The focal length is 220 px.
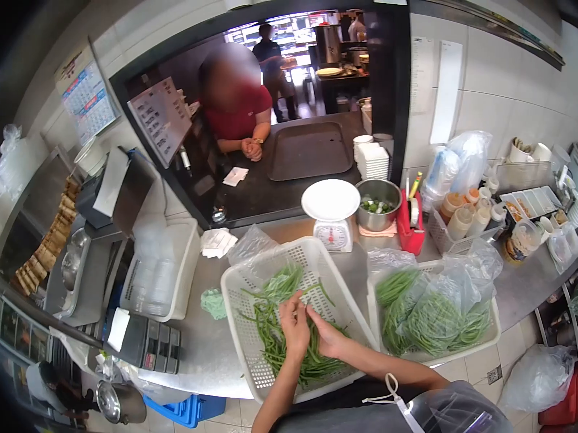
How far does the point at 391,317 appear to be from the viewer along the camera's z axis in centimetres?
44.2

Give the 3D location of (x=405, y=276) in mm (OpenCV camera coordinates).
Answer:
(263, 137, 443)

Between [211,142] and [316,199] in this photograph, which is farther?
[211,142]

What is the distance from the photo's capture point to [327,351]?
0.384m

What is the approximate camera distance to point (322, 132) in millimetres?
1083

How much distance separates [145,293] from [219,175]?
59.5cm

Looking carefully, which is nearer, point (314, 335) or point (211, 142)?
point (314, 335)

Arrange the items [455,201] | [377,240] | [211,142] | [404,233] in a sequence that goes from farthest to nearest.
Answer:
[211,142]
[377,240]
[404,233]
[455,201]

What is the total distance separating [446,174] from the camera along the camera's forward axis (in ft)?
1.660

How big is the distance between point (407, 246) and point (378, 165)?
279 millimetres

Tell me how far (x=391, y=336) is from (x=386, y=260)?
19.9cm

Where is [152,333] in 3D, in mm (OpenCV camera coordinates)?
(-398, 327, 480)

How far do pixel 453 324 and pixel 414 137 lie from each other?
1.743ft

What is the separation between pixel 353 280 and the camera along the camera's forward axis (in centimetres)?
66.7

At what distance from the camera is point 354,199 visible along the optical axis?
22.90 inches

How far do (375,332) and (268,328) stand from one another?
0.963 ft

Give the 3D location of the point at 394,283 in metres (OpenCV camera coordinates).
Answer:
(0.244, 0.159, 0.462)

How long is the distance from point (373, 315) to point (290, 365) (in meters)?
0.221

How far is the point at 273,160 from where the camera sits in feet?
3.211

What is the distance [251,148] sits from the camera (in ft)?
3.214

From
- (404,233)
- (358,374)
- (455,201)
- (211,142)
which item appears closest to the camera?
(358,374)

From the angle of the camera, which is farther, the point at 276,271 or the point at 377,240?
the point at 377,240

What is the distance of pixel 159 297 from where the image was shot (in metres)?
0.595
